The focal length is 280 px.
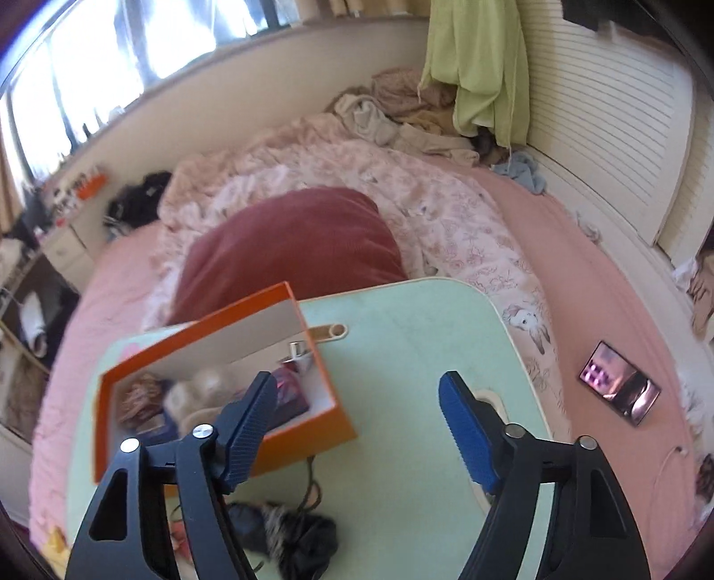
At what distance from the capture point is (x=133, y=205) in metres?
1.041

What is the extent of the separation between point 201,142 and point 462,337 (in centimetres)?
143.8

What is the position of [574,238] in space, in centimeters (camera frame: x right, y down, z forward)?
(57.0, -17.5, 54.5)

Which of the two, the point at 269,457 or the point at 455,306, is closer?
the point at 269,457

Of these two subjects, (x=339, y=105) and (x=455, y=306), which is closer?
(x=455, y=306)

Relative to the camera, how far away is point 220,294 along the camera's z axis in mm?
326

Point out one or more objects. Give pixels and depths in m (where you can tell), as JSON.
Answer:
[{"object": "red pillow", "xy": [290, 241], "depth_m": 0.330}, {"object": "table", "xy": [401, 357], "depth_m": 0.254}, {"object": "cloth", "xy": [294, 536]}, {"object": "lit phone", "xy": [620, 388]}, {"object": "box", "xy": [312, 428]}]

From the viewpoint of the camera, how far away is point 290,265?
320 mm

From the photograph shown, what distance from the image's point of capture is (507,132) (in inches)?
26.52

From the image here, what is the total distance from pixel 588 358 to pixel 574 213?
534 mm

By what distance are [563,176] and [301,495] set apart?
0.989 m

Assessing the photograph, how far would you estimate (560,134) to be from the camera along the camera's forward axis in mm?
555

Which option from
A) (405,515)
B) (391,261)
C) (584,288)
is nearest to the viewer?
(405,515)

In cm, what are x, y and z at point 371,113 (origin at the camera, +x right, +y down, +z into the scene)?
(5.7, -75.1, 90.1)

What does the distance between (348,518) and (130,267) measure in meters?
1.183

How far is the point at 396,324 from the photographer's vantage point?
28.1 cm

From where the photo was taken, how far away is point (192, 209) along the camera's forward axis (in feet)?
2.364

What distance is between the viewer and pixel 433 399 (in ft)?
0.722
